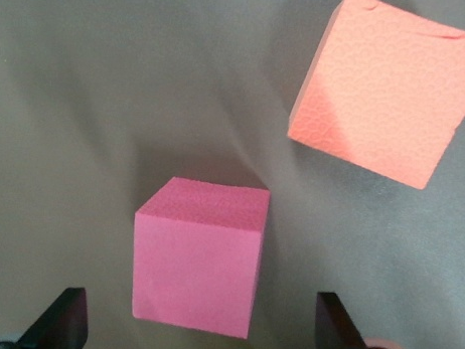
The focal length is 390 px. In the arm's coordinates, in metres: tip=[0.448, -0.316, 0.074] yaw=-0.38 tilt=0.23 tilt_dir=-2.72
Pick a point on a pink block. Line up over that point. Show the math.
Pink block: at (199, 229)
Where the gripper would land: (212, 282)
Offset right in the image ≈ -0.005 m
Offset up in the image ≈ 0.027 m
Image right, in the arm's axes = (cos(yaw), sin(yaw)) = (cos(-0.38), sin(-0.38)) = (0.929, -0.371)
Image up, in the arm's axes = (-sin(yaw), cos(yaw)) = (0.371, 0.929)
Move = offset right × image right + offset up × image up = -0.005 × (0.929, -0.371) + 0.027 × (0.371, 0.929) = (0.005, 0.027) m
Target = tip + move = (0.448, -0.316) + (0.005, 0.027) = (0.453, -0.289) m
Length of the move = √(0.005² + 0.027²) = 0.027 m
Lined up before moving (within 0.02 m)? 0.027 ≥ 0.02, so no
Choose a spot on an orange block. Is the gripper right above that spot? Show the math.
Orange block: at (395, 79)
Where the gripper would land: (212, 282)
Offset right in the image ≈ 0.073 m
Offset up in the image ≈ 0.094 m
Image right, in the arm's axes = (cos(yaw), sin(yaw)) = (cos(-0.38), sin(-0.38)) = (0.929, -0.371)
Image up, in the arm's axes = (-sin(yaw), cos(yaw)) = (0.371, 0.929)
Move = offset right × image right + offset up × image up = 0.073 × (0.929, -0.371) + 0.094 × (0.371, 0.929) = (0.103, 0.060) m
Target = tip + move = (0.448, -0.316) + (0.103, 0.060) = (0.551, -0.256) m
Length of the move = √(0.103² + 0.060²) = 0.119 m
Lined up (within 0.02 m)? 0.119 ≥ 0.02, so no
